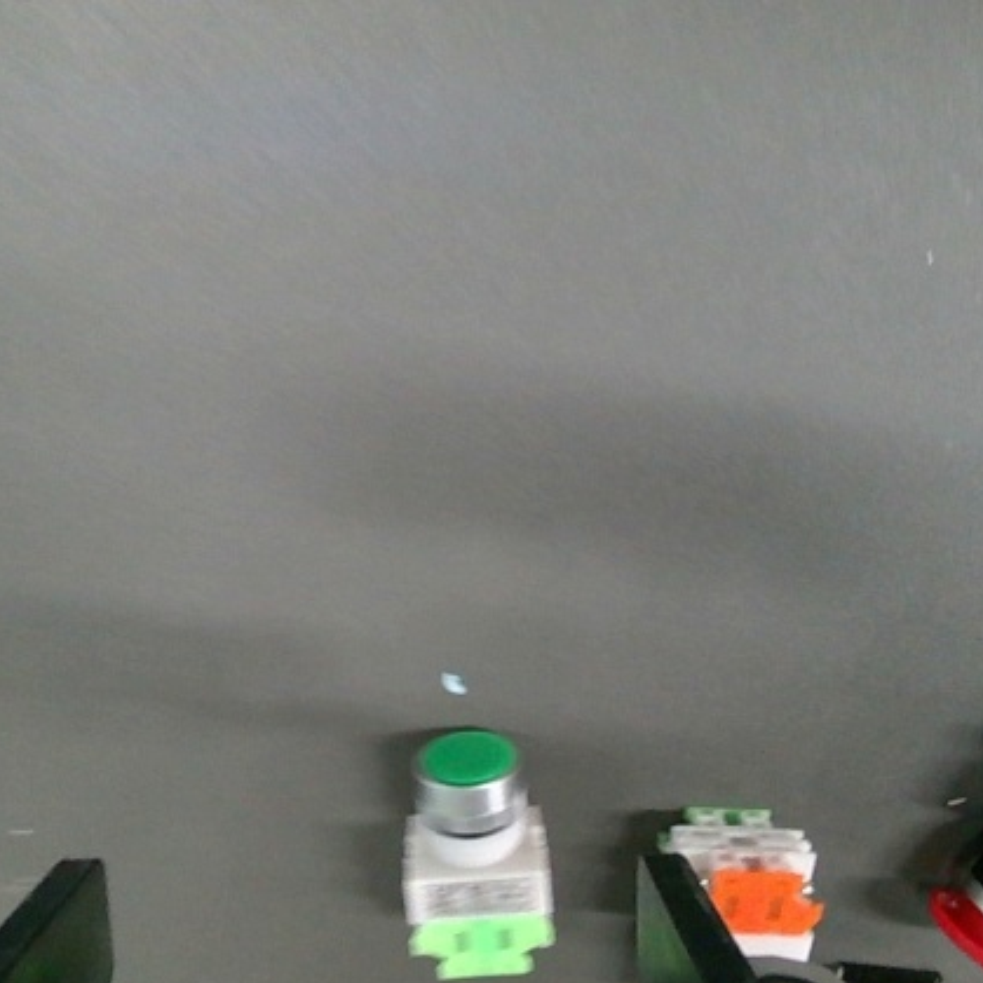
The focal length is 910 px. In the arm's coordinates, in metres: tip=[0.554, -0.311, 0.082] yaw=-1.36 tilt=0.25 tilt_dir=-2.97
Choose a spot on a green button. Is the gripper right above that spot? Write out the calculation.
Green button: at (465, 756)
Where the gripper would land: (398, 691)
Offset right in the picture ~ 0.018 m
Offset up in the picture ~ -0.012 m
Picture right, in the arm's axes = (cos(yaw), sin(yaw)) = (cos(-1.36), sin(-1.36)) = (0.209, -0.978)
Picture up, in the arm's axes = (-sin(yaw), cos(yaw)) = (0.978, 0.209)
Move = offset right * picture right + offset up * picture up = 0.018 * (0.209, -0.978) + (-0.012) * (0.978, 0.209) = (-0.008, -0.020) m
Target = tip + move = (0.554, -0.311) + (-0.008, -0.020) = (0.546, -0.331) m
Length of the move = sqrt((-0.008)**2 + (-0.020)**2) = 0.022 m
Lined up (within 0.02 m)? 0.022 >= 0.02, so no
